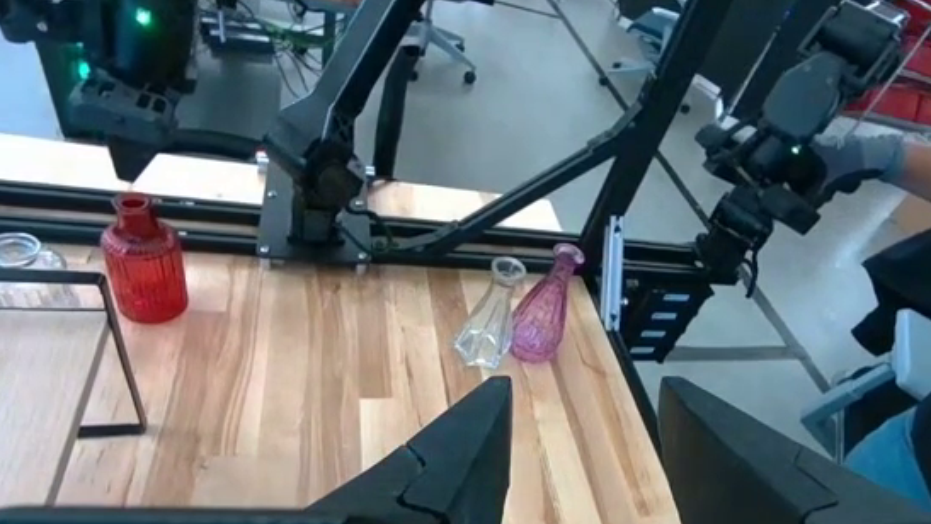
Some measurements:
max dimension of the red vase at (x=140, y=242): 12.5 cm.
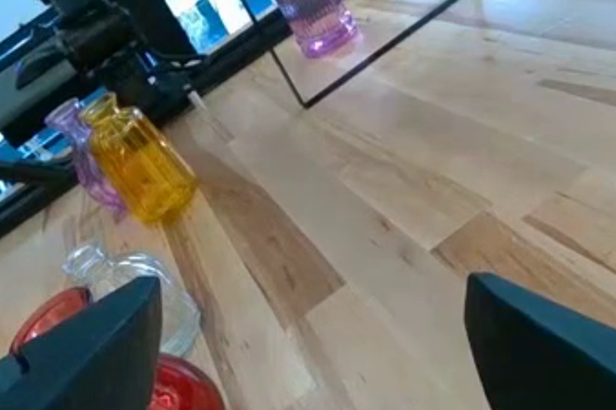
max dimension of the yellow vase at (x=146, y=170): 11.8 cm.
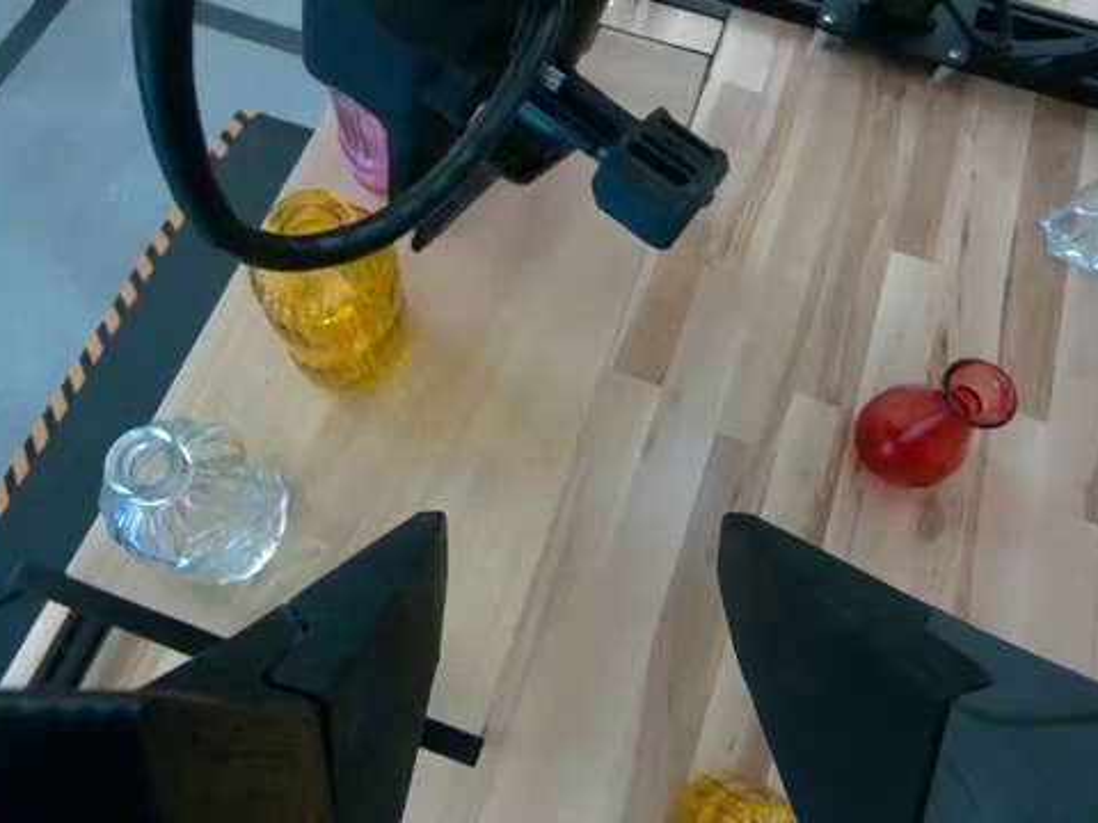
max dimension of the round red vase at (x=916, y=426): 10.1 cm.
